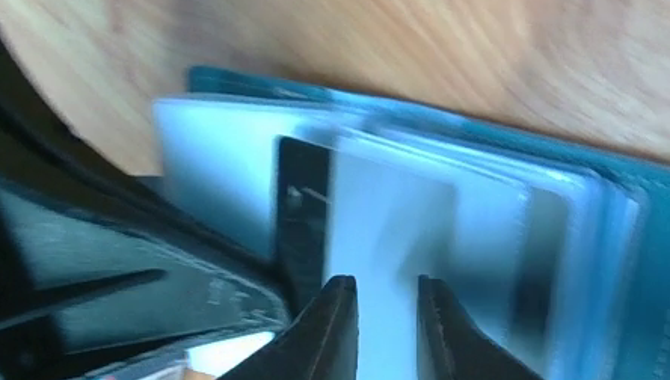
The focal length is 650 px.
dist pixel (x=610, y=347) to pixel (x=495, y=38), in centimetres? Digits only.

7.1

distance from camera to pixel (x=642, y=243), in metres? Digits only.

0.121

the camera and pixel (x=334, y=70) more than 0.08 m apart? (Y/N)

Y.

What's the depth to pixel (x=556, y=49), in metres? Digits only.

0.132

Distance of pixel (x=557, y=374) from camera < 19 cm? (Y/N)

Y.

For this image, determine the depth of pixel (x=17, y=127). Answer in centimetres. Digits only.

18.1

